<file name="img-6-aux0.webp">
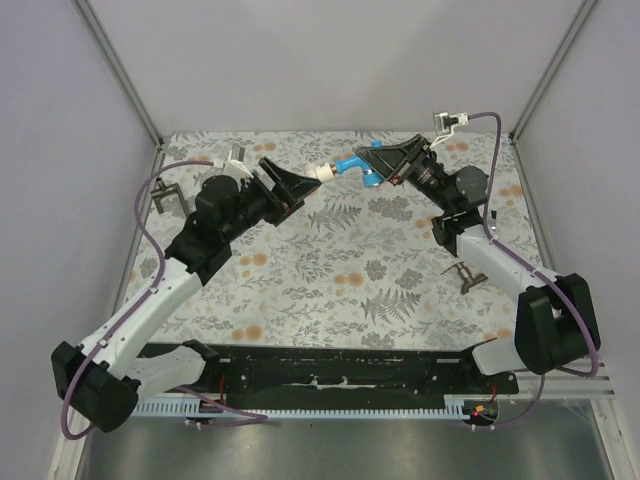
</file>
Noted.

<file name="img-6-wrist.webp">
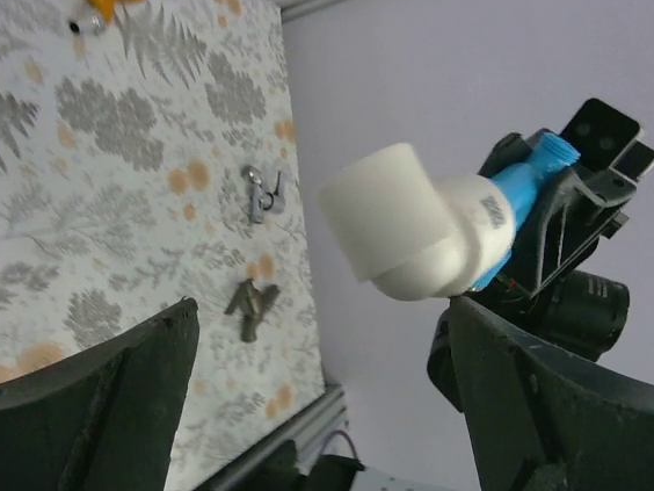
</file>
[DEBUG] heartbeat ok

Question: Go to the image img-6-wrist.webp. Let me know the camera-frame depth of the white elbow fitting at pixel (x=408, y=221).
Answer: About 0.126 m.

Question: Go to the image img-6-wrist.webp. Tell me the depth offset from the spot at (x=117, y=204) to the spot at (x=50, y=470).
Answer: About -0.390 m.

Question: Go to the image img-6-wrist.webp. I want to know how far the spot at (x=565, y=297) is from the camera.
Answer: About 0.331 m.

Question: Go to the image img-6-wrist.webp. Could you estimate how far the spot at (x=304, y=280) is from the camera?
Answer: About 0.798 m.

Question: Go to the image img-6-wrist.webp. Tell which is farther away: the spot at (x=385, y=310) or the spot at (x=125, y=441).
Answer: The spot at (x=385, y=310).

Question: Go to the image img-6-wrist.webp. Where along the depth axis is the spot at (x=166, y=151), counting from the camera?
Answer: About 0.529 m.

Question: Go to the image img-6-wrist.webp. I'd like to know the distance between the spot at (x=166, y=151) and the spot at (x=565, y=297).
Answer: About 0.439 m.

